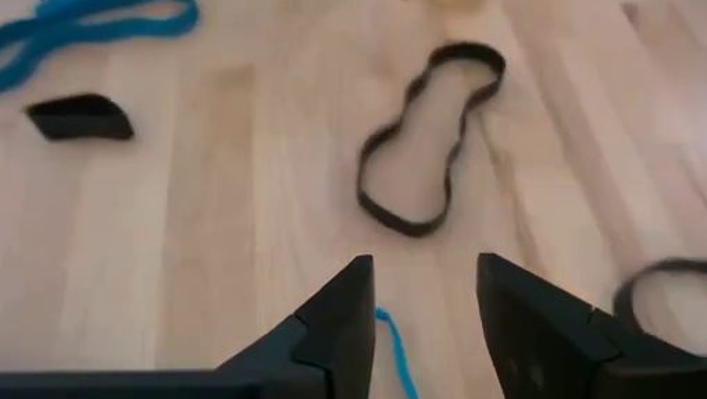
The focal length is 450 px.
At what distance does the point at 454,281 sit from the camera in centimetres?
22.9

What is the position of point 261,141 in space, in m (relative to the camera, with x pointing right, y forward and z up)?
(-0.054, 0.271, 0.035)

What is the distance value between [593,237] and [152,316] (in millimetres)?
232

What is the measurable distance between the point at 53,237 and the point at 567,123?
301mm

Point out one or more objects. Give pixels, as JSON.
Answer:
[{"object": "black band", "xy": [429, 136]}, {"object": "thin blue band", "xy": [399, 366]}]

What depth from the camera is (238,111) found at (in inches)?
11.08

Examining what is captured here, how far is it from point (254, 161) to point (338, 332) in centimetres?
20.7

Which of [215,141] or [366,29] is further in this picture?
[366,29]

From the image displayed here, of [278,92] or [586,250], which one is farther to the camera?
[278,92]

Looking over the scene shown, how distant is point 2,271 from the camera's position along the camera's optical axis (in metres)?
0.234

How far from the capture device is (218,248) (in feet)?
0.783

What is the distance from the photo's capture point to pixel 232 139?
27.1 cm

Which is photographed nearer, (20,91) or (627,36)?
(20,91)

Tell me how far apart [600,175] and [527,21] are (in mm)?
134

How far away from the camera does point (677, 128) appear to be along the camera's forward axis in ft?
0.896

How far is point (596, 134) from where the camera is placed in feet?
0.890

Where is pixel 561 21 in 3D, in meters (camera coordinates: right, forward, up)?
(0.154, 0.320, 0.132)

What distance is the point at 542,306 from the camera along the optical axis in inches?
2.93
